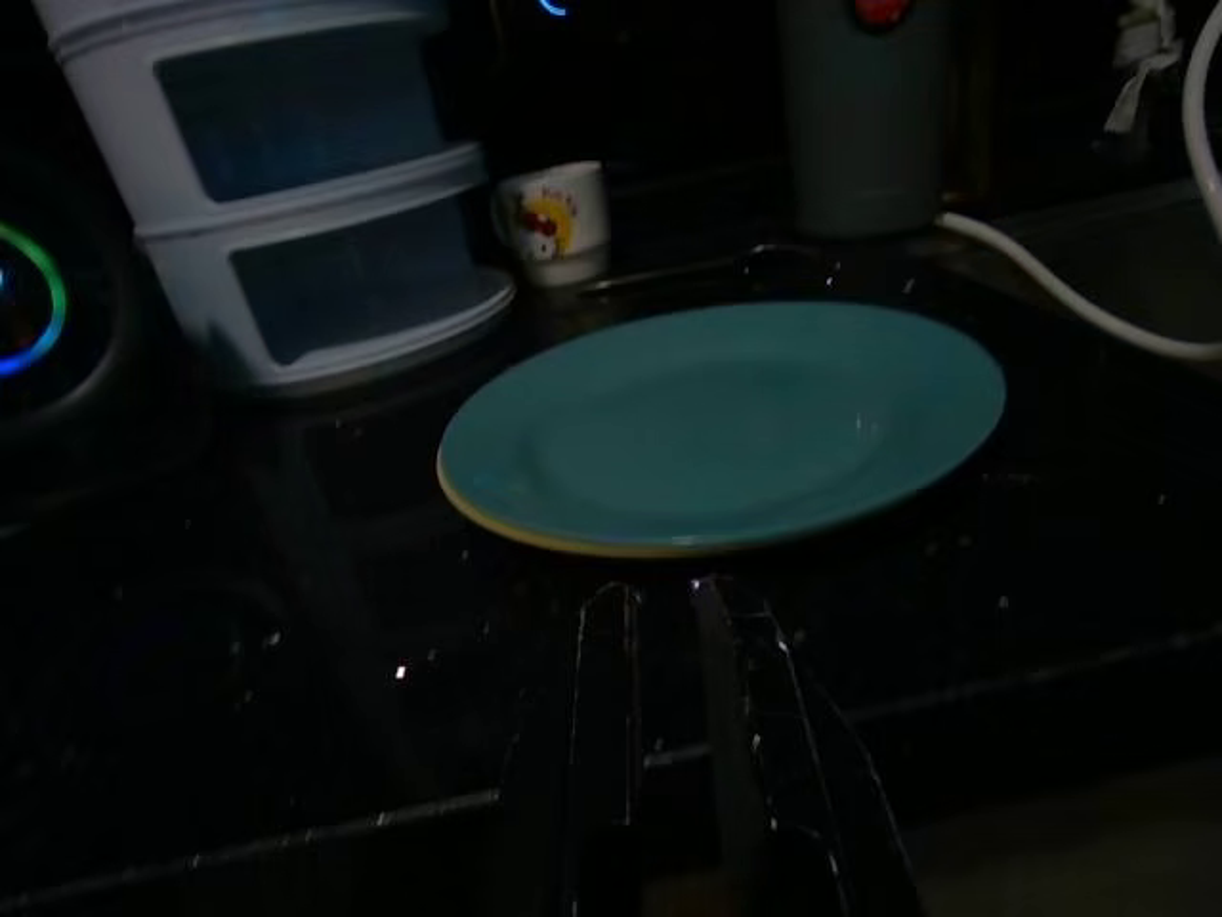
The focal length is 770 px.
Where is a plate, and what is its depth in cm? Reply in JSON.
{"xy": [728, 428], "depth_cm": 32.4}
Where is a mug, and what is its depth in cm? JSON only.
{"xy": [548, 214], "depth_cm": 59.1}
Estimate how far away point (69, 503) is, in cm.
39.8
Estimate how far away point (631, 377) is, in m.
0.395
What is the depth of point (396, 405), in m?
0.447
